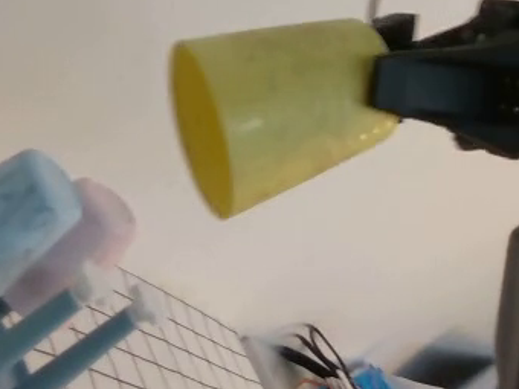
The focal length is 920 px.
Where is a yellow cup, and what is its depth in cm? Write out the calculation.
Pixel: (270, 107)
Opposite edges: (273, 27), (295, 184)
Size in pixels = sqrt((295 - 273)**2 + (184 - 27)**2) = 159 px
Physical size ~ 6.8 cm
Distance = focal length * physical size / size in pixels = 920 * 6.8 / 159 = 39.3 cm
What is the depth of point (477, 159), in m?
1.112
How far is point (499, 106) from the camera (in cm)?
37.4
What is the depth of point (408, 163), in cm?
106.4
